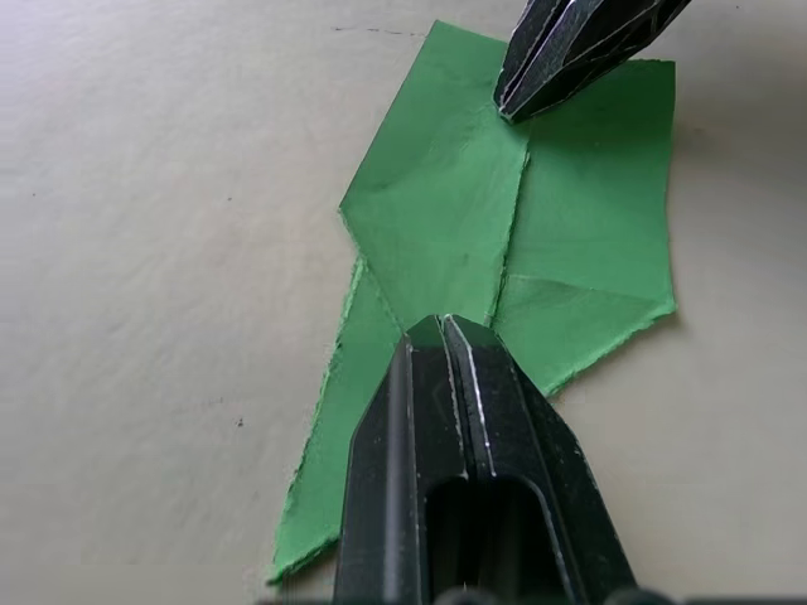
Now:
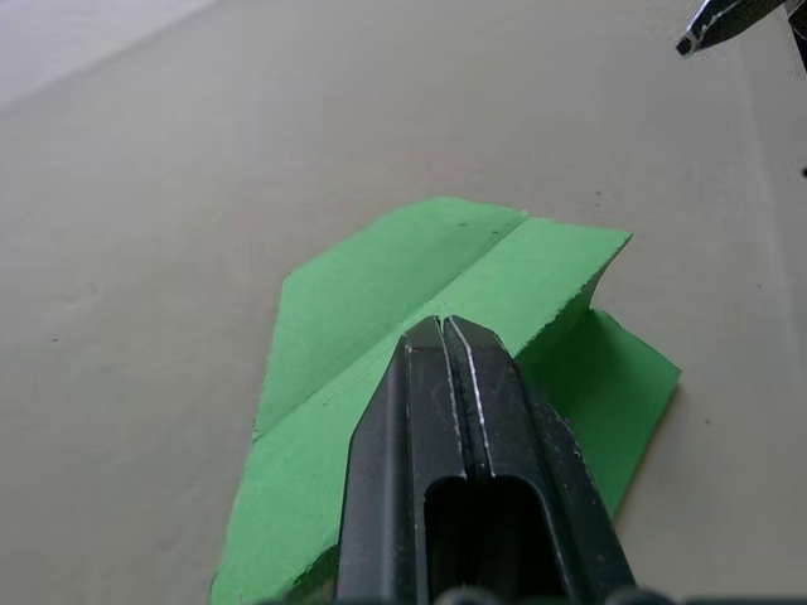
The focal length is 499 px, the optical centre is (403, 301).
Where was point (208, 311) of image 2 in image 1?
[119, 131]
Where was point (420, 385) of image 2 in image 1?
on the gripper
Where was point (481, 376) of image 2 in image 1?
on the gripper
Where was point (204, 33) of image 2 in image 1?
out of view
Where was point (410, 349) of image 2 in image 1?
on the gripper
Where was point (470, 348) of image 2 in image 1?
on the gripper
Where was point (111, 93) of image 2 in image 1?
out of view
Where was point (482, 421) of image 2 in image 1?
on the gripper
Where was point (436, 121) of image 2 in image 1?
out of view
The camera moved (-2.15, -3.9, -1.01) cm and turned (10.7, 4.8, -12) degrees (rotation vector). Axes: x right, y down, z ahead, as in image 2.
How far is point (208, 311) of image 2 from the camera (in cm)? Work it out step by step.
Match in image 1: (119, 131)
Lens distortion: small
Corrected for the turn = (119, 131) rotated by (-10.7, -4.8, 12) degrees = (112, 166)
Disparity in y = 166 - 311 = -145 px
Pixels from centre = 166 - 301 = -135 px
Depth = (focal length * move down - pixels from centre * move ahead) / disparity = (499 * (-3.9) - (-135) * (-1.01)) / (-145) = (-1946.1 - 136.35) / (-145) = -2082.45 / (-145) = 14.4 cm
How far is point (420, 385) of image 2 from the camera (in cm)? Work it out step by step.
Match in image 1: it moves with the camera, so can't triangulate
Depth by eye ≈ 6.8 cm
